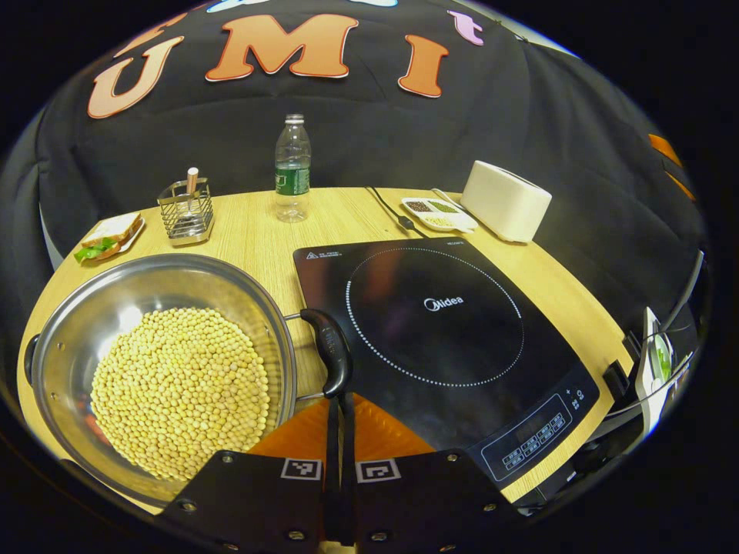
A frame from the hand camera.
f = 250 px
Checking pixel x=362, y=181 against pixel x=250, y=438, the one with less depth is pixel x=250, y=438.
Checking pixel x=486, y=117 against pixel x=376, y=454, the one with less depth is pixel x=376, y=454.
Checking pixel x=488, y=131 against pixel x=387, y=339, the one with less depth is pixel x=387, y=339.
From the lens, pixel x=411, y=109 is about 462 mm away.
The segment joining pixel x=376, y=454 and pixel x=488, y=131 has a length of 769 mm.
